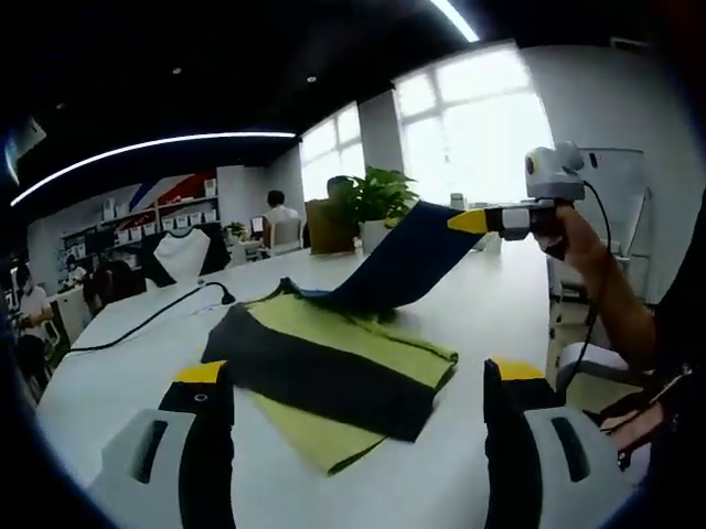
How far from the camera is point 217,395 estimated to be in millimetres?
68

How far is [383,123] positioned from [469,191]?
1.426m

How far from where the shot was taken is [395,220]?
94.8cm

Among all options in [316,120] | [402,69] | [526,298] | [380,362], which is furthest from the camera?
[316,120]

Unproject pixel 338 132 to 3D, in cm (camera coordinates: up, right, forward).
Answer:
(208.0, -36.4, 334.5)

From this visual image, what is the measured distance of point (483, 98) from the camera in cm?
170.1

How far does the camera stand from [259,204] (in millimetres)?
4998

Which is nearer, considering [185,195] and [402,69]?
[402,69]

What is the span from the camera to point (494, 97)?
161.3 cm

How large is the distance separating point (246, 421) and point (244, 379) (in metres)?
0.060

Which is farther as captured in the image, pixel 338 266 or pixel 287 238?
pixel 287 238

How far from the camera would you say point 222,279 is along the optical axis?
768 millimetres

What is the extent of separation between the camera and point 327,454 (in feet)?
0.403

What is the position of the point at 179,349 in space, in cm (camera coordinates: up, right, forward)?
(-14.4, -29.4, 27.0)

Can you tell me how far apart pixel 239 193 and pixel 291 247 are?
119.39 inches

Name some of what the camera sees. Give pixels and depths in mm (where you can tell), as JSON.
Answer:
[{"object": "yellow-green template", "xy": [320, 435], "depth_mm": 142}, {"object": "white table", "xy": [110, 380]}, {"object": "garment", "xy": [331, 369], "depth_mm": 221}]

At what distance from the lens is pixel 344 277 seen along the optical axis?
619 millimetres

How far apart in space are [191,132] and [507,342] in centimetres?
445.3
